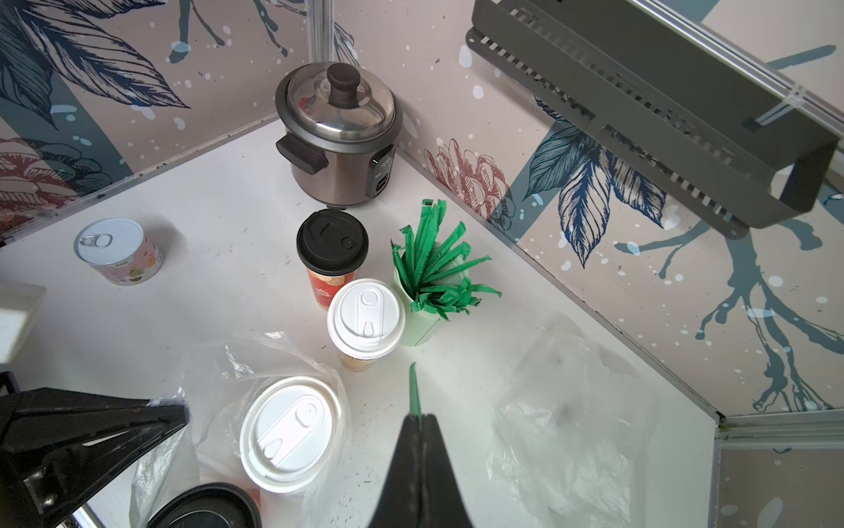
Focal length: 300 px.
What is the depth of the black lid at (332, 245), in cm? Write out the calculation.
Physical size ≈ 8.1 cm
Endpoints: (332, 209), (332, 276)
Apparent size = 276 − 209 = 67 px
Depth = focal length × physical size / apparent size = 300 × 8.1 / 67 = 36.3 cm
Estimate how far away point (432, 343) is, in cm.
52.8
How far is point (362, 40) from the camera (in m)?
0.66
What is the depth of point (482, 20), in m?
0.35
